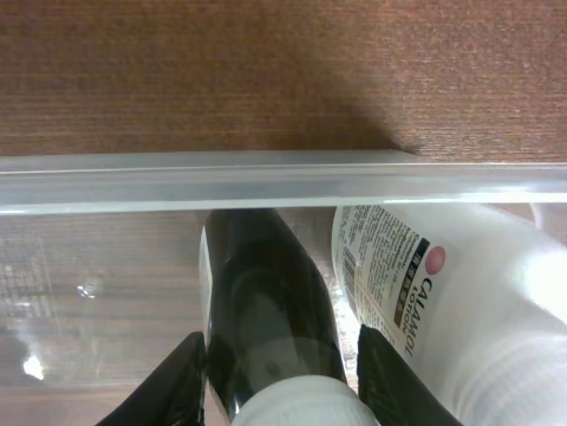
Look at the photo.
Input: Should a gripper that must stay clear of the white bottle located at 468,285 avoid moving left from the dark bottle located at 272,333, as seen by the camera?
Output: no
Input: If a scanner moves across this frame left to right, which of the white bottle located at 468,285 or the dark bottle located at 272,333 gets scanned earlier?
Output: the dark bottle
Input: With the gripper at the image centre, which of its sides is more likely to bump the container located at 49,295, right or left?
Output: left
